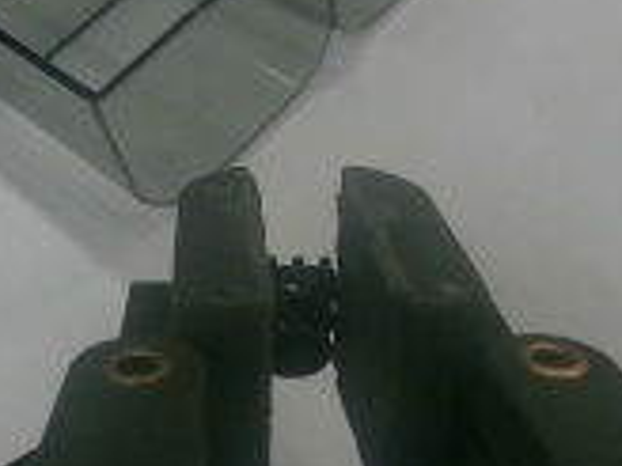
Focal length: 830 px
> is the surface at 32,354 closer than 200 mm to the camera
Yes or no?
Yes.
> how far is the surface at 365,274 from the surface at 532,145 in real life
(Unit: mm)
103 mm.
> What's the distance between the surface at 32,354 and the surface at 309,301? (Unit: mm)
86 mm.
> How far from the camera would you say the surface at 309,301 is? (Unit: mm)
100 mm.
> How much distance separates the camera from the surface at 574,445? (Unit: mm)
64 mm.
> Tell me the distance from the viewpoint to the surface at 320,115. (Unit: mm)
189 mm.
